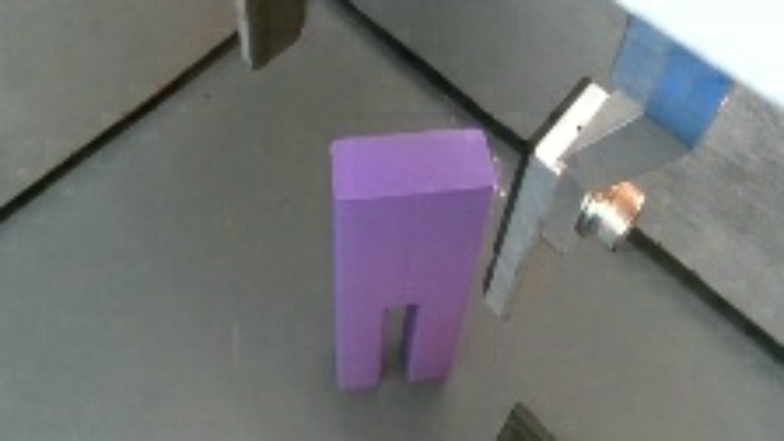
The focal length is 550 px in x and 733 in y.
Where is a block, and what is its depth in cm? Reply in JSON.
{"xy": [411, 211], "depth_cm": 17.9}
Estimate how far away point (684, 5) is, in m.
0.07
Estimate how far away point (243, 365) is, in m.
0.26
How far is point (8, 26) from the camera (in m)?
0.28
